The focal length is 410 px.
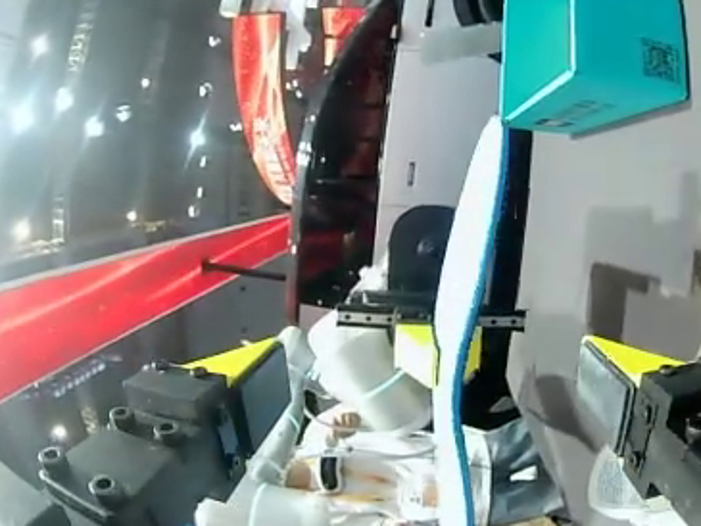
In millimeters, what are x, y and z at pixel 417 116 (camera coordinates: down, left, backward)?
(-966, -427, -2534)

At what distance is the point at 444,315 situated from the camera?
7.92 inches

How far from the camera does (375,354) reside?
16.99 inches

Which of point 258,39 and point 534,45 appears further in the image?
point 258,39

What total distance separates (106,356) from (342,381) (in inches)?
244.25

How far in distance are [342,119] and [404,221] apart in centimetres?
254.6

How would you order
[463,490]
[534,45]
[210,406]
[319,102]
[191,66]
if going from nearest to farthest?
[210,406]
[463,490]
[534,45]
[319,102]
[191,66]

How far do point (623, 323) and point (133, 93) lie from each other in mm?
5855

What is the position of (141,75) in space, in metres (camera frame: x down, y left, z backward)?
(-2.363, 3.014, -4.659)

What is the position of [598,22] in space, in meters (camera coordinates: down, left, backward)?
(-0.225, -0.227, -0.281)

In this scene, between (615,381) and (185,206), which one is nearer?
(615,381)

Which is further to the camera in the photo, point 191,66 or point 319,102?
point 191,66

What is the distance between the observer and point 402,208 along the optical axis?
8.753 ft

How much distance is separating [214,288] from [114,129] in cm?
283.3

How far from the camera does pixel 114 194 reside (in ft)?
15.759

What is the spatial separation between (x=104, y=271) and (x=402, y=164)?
172.01 inches

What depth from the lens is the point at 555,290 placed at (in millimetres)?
699

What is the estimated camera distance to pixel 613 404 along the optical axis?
0.078 m

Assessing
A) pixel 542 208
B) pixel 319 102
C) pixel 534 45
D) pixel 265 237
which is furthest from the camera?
pixel 265 237

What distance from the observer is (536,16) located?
598mm

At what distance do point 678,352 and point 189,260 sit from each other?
625.0cm

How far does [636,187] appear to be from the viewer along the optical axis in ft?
1.335

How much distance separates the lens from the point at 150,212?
5.366m
